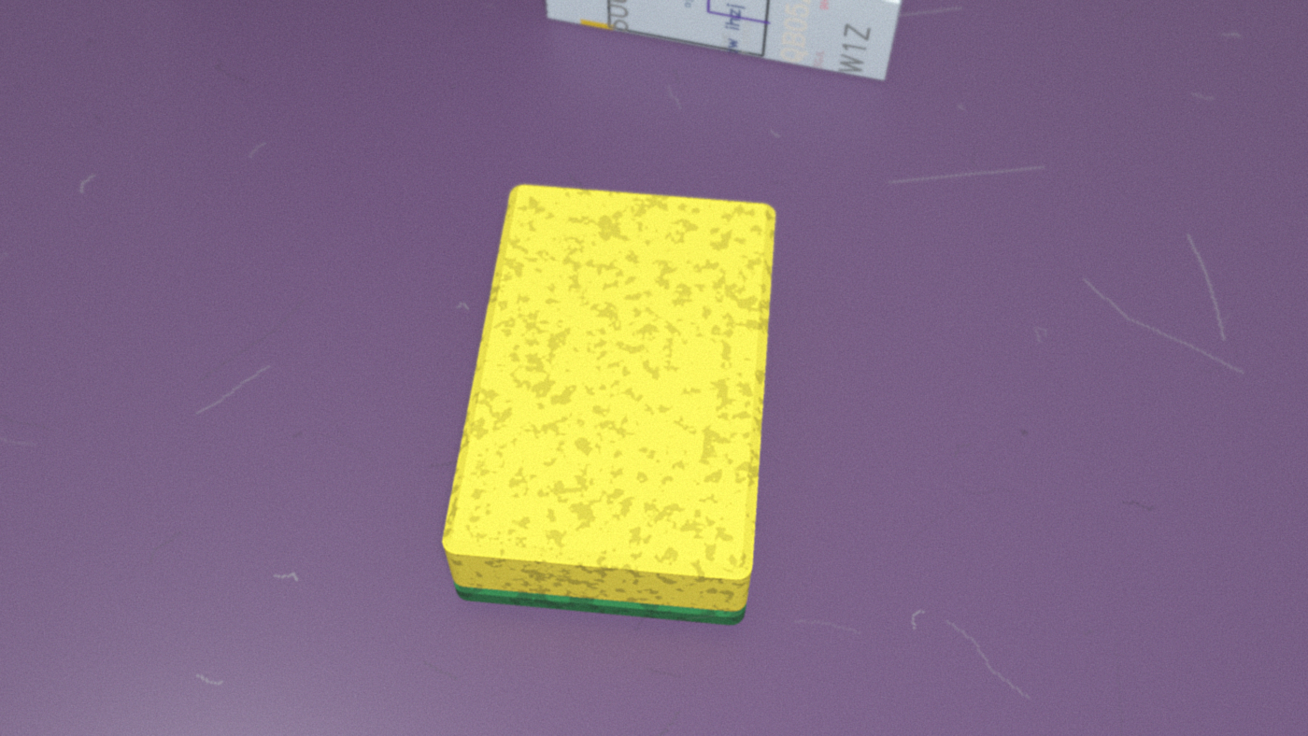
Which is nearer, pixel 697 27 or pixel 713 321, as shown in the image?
pixel 713 321

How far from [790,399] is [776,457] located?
0.58 inches

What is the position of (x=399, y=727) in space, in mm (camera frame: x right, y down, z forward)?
(-48, 67, 267)

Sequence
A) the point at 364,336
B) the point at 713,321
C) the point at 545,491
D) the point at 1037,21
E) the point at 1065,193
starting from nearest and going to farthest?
the point at 545,491 < the point at 713,321 < the point at 364,336 < the point at 1065,193 < the point at 1037,21

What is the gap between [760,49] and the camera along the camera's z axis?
14.06 inches

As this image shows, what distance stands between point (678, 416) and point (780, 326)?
51 mm

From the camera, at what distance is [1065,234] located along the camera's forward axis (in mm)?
331

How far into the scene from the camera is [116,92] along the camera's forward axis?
353 mm

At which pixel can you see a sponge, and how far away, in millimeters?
(617, 408), 276 millimeters

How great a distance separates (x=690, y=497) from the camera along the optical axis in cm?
26.5

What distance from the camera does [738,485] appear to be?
0.875 ft

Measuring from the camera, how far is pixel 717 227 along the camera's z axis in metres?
0.300

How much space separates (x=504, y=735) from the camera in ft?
0.873

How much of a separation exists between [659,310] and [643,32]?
4.13 inches

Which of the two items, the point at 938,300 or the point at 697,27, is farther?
the point at 697,27

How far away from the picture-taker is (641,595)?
0.882ft

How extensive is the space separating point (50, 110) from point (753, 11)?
174 mm

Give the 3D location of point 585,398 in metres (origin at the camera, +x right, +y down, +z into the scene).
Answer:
(-0.013, 0.006, 0.277)
